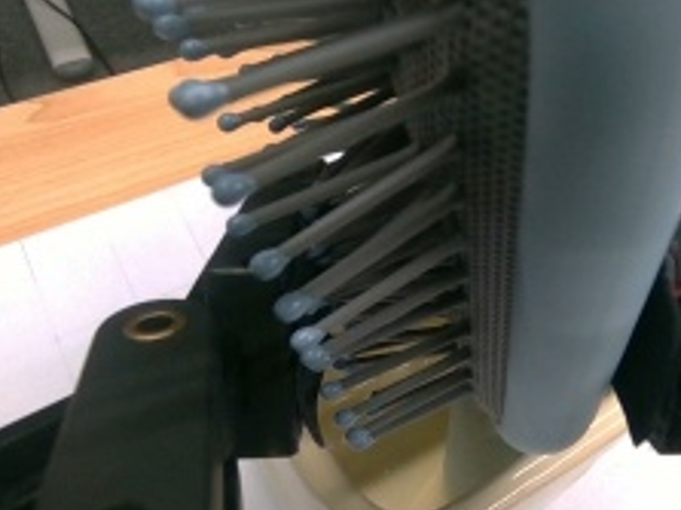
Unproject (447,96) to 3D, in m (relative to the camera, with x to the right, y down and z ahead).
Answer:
(0.011, -0.016, 0.066)

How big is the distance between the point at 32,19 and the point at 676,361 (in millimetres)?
1514

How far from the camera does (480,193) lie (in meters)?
0.070

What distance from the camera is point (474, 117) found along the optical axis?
0.212 ft

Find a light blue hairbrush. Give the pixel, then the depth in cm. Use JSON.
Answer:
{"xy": [600, 135], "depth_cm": 5.6}

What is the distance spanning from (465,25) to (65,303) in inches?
9.37

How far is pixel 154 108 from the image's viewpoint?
0.348 metres

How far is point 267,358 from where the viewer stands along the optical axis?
0.288 feet

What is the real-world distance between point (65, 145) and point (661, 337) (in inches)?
12.17

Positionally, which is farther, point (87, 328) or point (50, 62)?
point (50, 62)

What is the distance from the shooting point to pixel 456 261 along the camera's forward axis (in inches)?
3.26

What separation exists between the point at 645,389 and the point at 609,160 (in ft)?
0.150

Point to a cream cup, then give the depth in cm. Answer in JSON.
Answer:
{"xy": [462, 496], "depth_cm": 12.4}

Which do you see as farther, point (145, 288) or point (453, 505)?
point (145, 288)

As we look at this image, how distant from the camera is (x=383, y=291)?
83 millimetres

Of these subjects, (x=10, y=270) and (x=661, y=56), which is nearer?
(x=661, y=56)

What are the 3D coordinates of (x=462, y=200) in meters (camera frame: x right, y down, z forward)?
(0.014, -0.006, 0.074)

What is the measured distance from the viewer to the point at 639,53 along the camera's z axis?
0.050 metres

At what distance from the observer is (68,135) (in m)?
0.336
